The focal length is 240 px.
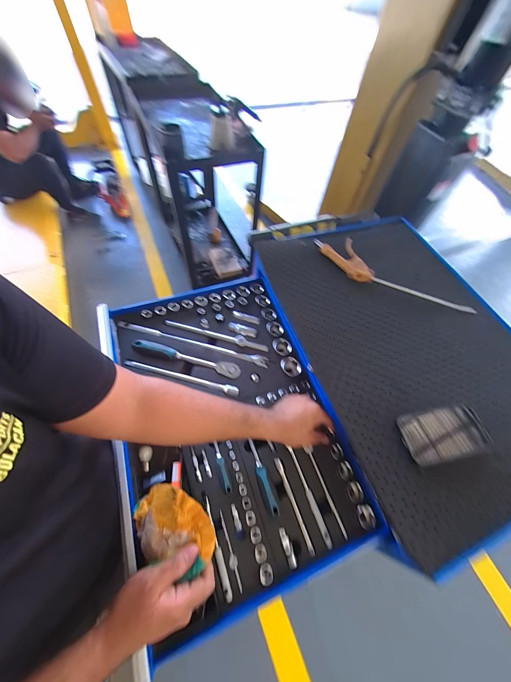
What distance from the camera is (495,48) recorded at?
803 millimetres

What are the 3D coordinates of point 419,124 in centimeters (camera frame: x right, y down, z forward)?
(68.5, -90.1, 100.7)

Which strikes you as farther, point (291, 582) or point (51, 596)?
point (291, 582)

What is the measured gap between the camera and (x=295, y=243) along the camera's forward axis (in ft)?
2.068

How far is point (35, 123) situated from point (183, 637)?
300.8 cm

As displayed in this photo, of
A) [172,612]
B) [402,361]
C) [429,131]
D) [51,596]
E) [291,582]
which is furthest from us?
[429,131]

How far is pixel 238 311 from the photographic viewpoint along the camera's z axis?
0.609 metres

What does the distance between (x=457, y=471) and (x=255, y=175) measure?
2533mm

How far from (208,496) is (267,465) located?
4.57 inches

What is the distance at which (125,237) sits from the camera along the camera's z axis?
1996 mm

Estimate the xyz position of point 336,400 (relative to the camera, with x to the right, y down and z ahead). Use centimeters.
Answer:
(14.4, 10.7, 43.2)

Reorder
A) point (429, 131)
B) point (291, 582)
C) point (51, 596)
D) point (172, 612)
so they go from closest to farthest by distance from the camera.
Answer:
point (51, 596) → point (172, 612) → point (291, 582) → point (429, 131)

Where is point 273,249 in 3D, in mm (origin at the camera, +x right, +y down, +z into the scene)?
(46, -228, 604)

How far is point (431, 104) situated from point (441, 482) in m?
1.363

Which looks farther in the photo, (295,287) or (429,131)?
(429,131)

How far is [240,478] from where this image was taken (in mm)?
428

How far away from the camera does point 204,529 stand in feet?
1.144

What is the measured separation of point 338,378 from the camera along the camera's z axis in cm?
45.7

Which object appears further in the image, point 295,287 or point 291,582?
point 295,287

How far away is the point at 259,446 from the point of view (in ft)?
1.518

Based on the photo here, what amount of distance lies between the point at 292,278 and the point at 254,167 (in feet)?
6.501

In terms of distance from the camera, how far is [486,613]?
138.6 cm

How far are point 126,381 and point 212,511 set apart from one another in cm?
27.5
